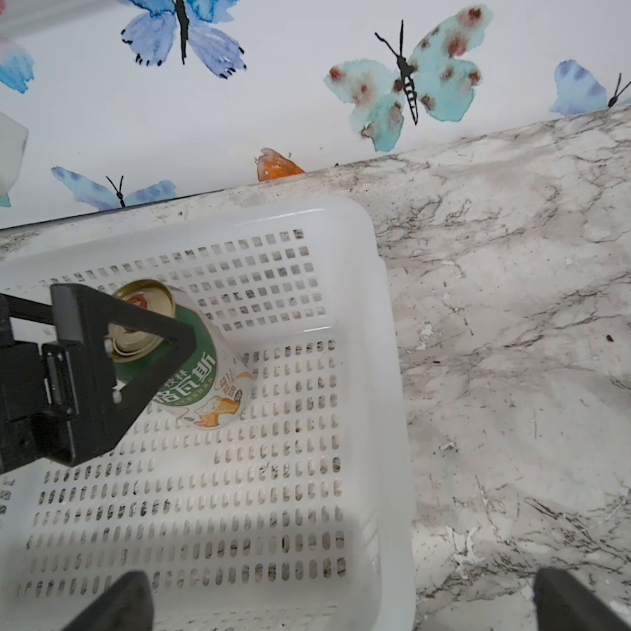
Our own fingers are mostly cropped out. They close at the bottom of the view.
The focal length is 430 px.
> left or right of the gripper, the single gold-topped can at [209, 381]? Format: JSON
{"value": "left"}
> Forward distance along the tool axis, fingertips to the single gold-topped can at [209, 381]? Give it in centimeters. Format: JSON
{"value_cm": 18.5}
